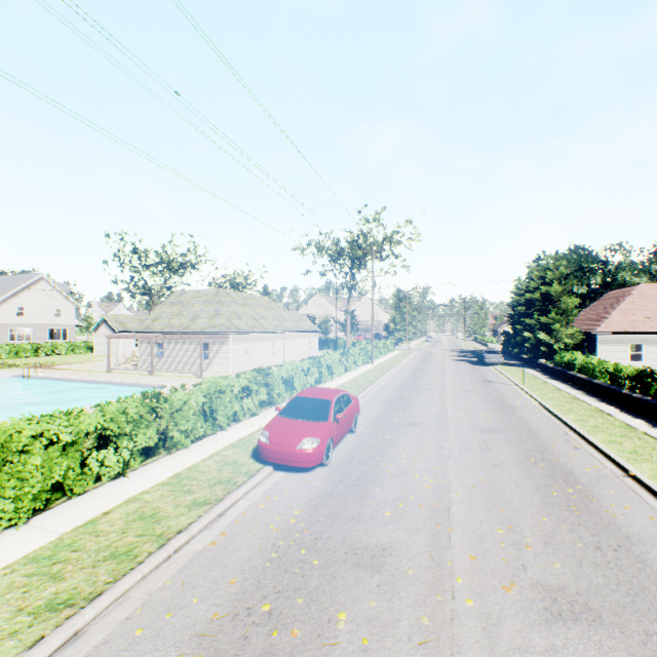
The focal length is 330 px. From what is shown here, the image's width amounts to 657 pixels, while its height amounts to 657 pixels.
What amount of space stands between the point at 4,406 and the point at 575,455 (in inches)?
1360

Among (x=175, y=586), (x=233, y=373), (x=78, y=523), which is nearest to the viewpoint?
(x=175, y=586)

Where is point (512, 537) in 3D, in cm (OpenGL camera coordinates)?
(330, -374, -589)

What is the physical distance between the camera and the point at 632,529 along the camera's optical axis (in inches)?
242

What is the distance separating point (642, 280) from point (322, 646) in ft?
159

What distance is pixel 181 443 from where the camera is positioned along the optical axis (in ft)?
32.3

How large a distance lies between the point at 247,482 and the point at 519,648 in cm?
570

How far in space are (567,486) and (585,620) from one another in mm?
4331

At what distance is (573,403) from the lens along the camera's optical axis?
15.9m

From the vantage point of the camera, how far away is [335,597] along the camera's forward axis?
15.0ft

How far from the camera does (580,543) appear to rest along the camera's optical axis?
225 inches

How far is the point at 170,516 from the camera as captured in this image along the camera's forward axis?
636 centimetres

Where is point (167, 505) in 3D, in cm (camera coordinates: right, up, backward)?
(-331, -364, -676)

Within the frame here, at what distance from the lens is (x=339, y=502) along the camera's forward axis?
7.08 m

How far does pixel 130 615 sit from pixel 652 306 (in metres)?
38.9

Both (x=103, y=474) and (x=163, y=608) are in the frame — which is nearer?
(x=163, y=608)

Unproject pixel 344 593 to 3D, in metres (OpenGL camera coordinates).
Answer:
(0.22, -3.75, -4.64)

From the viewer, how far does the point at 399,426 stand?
12.5 meters

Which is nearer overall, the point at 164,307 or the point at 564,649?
the point at 564,649

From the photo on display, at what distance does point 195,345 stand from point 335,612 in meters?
27.1

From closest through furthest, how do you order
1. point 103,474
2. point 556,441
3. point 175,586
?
point 175,586 < point 103,474 < point 556,441

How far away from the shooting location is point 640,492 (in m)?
7.55

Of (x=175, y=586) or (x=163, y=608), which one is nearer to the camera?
(x=163, y=608)
